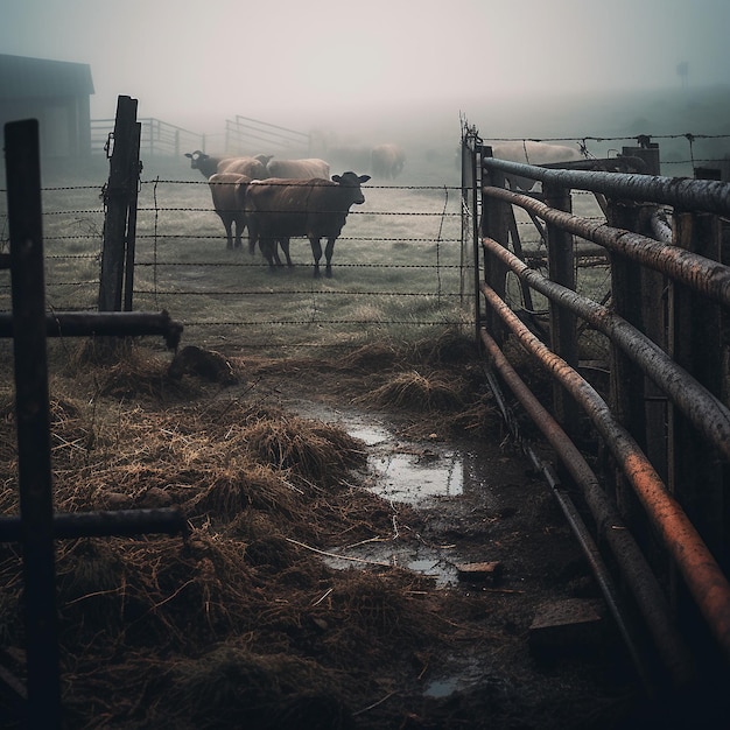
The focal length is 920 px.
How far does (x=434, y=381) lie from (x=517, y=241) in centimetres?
130

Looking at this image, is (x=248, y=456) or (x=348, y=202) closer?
(x=248, y=456)

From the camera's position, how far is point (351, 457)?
541 cm

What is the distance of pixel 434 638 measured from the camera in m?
3.35

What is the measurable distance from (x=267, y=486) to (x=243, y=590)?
98cm

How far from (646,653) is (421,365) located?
4468 mm

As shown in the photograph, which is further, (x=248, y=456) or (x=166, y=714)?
(x=248, y=456)

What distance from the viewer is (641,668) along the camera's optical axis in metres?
2.74

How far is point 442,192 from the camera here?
32.6 meters

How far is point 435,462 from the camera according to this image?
5.45 m

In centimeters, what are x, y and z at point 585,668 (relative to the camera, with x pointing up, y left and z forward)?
(-100, -73, 302)

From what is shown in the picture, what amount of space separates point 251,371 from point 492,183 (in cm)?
242

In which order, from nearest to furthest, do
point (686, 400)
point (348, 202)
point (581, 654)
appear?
point (686, 400) < point (581, 654) < point (348, 202)

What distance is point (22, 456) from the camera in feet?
6.32

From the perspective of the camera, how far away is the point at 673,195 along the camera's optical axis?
2.52 meters

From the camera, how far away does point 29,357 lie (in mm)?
1902

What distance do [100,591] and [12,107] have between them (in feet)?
144

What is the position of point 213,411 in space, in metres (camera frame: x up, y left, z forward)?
(-0.31, 1.01, 6.14)

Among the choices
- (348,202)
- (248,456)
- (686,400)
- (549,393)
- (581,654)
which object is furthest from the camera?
(348,202)

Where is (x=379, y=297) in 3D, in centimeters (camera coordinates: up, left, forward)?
(81, -18, 1111)

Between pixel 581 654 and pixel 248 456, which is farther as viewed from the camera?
pixel 248 456

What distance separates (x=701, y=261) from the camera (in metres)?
2.34

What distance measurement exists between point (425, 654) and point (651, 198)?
171cm
